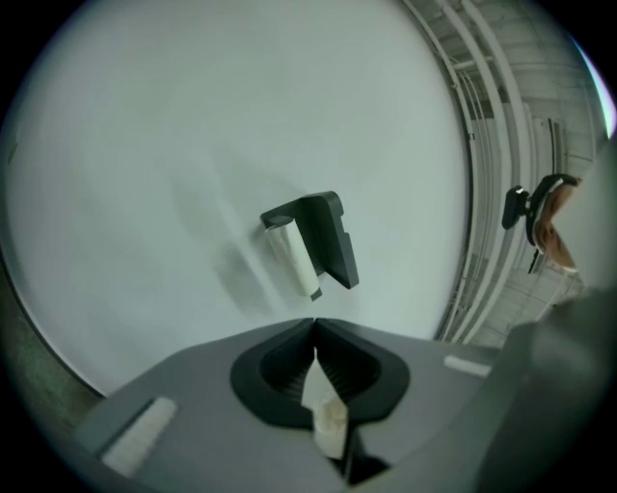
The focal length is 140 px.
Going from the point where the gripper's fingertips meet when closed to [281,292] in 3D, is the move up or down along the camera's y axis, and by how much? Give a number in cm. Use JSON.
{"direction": "down", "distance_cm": 3.9}

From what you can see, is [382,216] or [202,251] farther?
[382,216]

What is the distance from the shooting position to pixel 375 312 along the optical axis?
41.9 centimetres

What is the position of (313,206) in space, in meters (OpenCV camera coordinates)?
(0.007, -0.064, 0.225)

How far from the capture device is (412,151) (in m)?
0.33

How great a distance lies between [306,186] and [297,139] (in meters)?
0.09

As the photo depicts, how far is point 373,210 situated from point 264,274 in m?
0.27

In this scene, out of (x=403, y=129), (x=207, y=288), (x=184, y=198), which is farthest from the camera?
(x=403, y=129)

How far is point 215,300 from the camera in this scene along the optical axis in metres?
0.23

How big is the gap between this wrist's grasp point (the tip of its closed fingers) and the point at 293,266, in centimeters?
9.0

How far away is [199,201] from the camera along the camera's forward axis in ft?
0.63

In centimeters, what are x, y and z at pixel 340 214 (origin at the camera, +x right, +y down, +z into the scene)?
(4.3, -4.5, 19.6)

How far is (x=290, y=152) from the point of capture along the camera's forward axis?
8.88 inches

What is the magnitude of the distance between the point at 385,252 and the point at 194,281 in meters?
0.43

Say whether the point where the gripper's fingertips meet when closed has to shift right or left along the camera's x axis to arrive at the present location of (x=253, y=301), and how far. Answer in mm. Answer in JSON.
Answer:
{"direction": "left", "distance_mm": 119}

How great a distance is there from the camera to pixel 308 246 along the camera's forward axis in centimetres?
27.6

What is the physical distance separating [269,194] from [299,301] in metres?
0.22

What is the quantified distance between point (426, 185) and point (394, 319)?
0.51m

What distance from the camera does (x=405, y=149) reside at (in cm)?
31.3

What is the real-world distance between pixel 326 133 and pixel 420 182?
1.113 ft

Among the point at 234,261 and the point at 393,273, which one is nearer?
the point at 234,261

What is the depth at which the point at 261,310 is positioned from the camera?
27.5 centimetres

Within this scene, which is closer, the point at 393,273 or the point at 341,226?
the point at 341,226

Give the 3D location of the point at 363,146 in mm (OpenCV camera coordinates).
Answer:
(118, -218, 270)

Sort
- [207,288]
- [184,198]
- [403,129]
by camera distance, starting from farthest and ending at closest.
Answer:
[403,129] → [207,288] → [184,198]

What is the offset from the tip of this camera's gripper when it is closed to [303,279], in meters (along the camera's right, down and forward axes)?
(-0.017, -0.007, 0.088)

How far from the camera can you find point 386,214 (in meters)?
0.33
